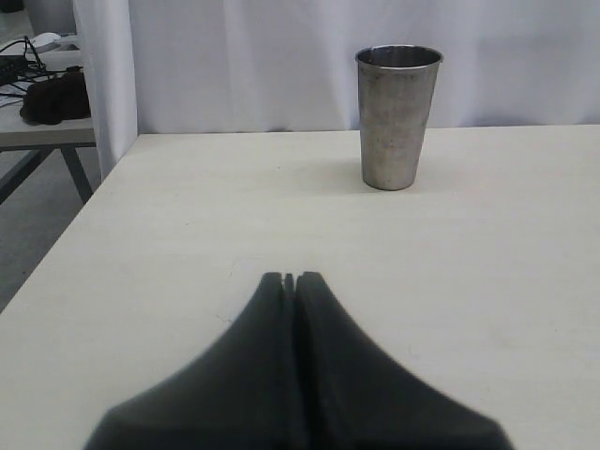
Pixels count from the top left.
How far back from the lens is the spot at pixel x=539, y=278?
About 0.393 meters.

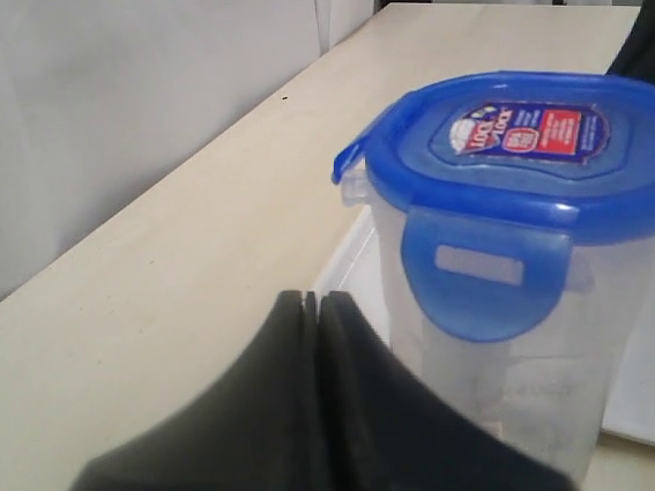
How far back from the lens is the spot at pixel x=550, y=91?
About 0.161 meters.

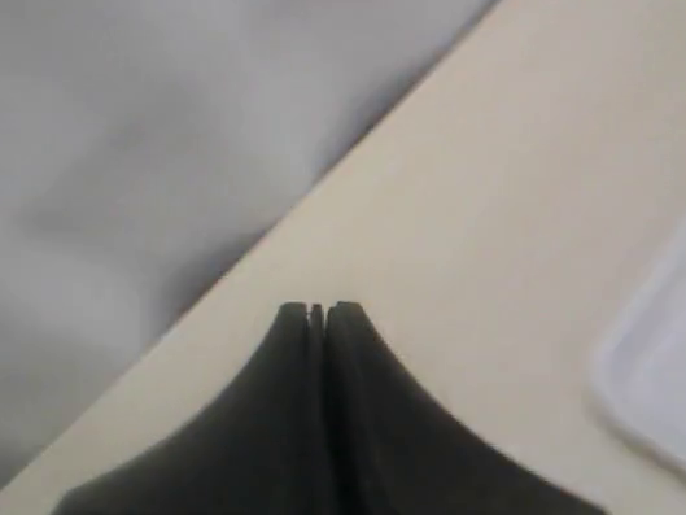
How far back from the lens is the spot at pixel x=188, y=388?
About 0.389 meters.

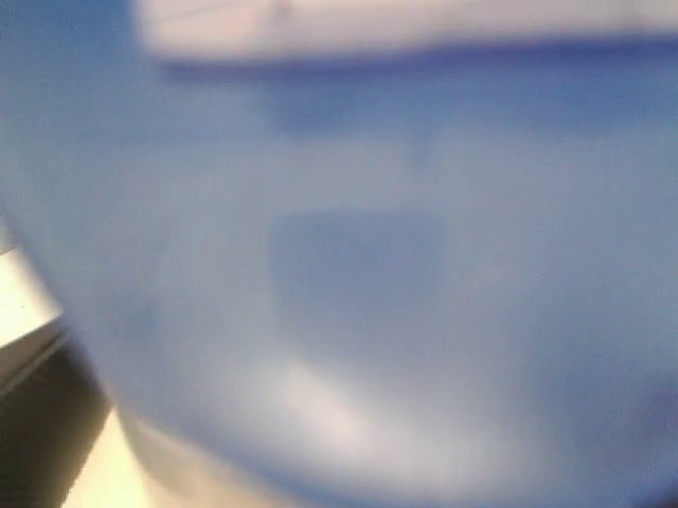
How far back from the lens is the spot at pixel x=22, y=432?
About 0.088 meters.

